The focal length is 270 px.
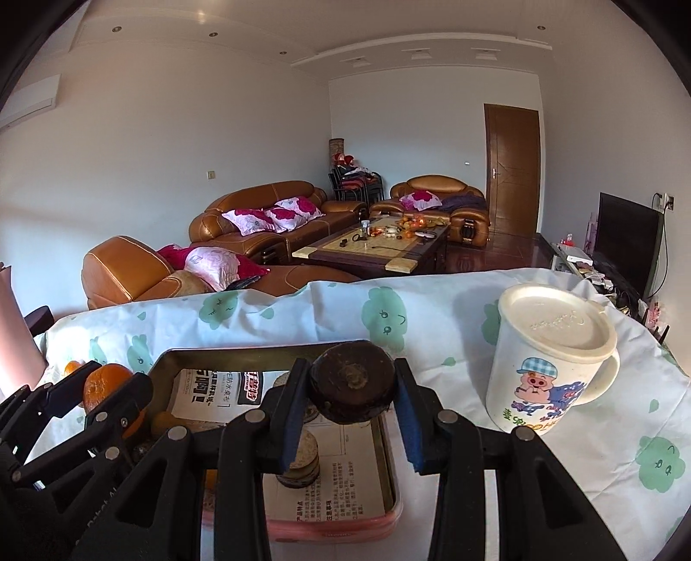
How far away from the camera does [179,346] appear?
0.235m

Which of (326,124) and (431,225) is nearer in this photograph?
(431,225)

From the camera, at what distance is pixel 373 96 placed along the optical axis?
3.458 metres

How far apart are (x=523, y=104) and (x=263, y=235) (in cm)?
415.1

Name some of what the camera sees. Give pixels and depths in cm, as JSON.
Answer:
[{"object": "printed tablecloth", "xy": [475, 302], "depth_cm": 25.1}, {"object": "lidded cartoon mug", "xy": [553, 358], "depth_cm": 11.6}]

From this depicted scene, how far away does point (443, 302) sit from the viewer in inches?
9.92

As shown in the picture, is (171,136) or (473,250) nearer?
(171,136)

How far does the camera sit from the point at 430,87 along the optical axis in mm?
3040

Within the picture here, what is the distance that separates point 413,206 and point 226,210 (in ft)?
7.319

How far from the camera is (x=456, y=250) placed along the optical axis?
300.1 centimetres

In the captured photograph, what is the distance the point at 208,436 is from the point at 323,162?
4585 millimetres

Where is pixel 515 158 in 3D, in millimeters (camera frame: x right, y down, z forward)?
(2538, -2116, 3025)

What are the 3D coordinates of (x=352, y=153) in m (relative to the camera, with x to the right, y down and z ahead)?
(0.068, -2.466, 4.070)

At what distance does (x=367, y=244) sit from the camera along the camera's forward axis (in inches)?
67.39

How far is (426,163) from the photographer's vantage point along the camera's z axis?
3.657m

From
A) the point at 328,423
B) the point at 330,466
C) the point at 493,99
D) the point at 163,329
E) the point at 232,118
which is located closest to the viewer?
the point at 330,466

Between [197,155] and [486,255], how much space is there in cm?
342.2

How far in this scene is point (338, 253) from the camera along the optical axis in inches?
62.01
